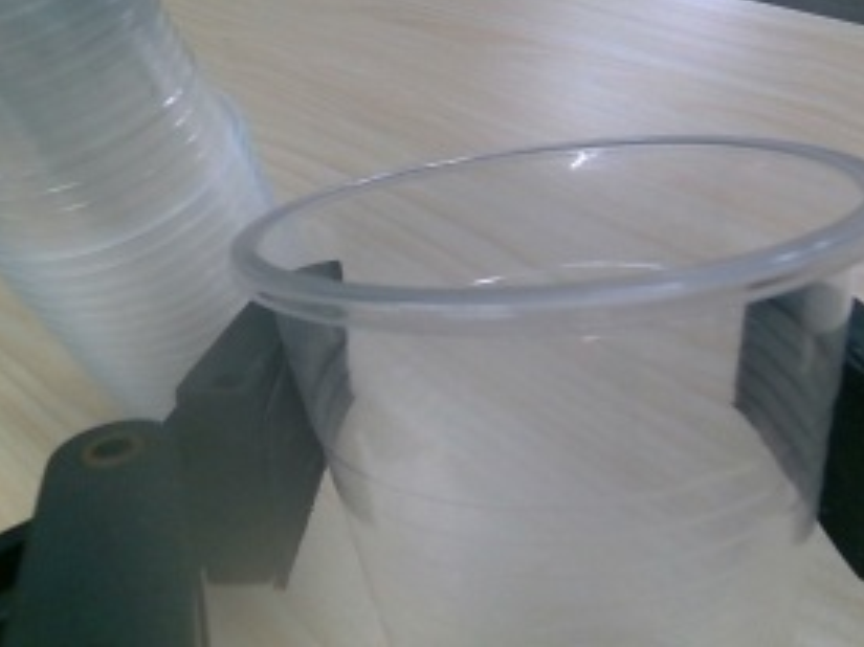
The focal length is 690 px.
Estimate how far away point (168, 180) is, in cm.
15.5
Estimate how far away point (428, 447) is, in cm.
6.7
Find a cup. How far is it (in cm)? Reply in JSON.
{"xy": [563, 309], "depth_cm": 5.9}
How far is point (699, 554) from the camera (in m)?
0.069
